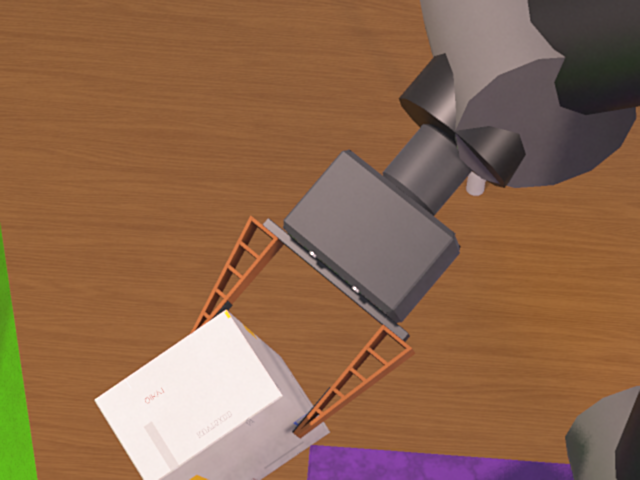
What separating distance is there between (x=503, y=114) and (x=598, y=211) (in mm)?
1832

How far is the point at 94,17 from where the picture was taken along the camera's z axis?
3116 mm

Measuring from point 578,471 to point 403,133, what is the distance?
5.681 feet

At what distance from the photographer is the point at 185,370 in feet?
3.315

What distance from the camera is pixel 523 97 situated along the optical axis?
1047mm

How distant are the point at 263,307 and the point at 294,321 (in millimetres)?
53

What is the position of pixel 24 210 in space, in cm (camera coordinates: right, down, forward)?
(-46.0, -4.6, 281.5)

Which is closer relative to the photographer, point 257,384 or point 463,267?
point 257,384

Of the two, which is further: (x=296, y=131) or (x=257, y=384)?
(x=296, y=131)

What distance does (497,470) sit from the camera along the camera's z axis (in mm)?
1407

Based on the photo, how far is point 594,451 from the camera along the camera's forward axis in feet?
4.074

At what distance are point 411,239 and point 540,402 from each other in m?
1.574

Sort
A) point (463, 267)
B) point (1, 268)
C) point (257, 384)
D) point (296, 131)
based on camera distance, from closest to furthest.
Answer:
1. point (257, 384)
2. point (1, 268)
3. point (463, 267)
4. point (296, 131)

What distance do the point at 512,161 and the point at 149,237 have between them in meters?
1.750

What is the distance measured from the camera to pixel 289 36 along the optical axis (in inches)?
122.11

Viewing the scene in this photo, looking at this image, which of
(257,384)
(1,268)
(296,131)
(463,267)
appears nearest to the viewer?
(257,384)

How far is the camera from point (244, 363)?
1.006 metres

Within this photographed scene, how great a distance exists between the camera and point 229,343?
1010mm

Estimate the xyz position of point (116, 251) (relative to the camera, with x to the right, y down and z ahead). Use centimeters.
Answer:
(-31.1, 1.8, 276.6)

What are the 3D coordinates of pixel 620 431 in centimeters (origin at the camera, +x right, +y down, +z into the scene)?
(20.5, 13.1, 123.3)

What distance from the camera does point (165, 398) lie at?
1009 millimetres

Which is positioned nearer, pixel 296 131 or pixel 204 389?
pixel 204 389

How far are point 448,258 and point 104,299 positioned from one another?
1.665 metres
